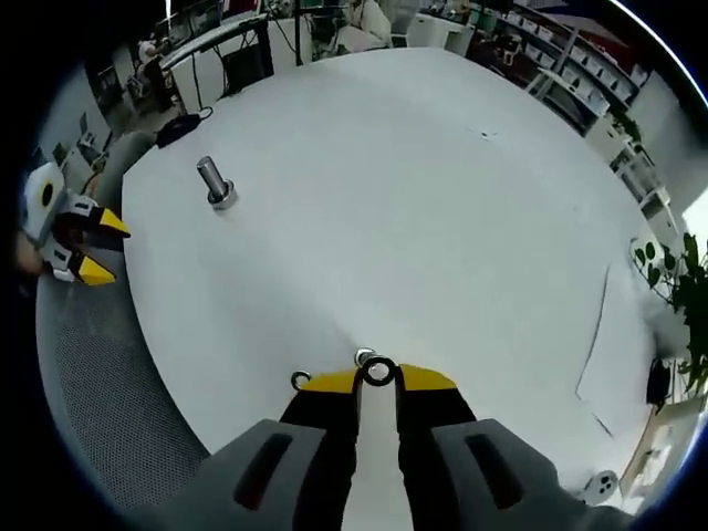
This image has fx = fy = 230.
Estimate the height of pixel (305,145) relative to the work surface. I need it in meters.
0.000 m
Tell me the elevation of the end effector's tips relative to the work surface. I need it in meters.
0.067 m
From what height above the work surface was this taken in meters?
0.205 m
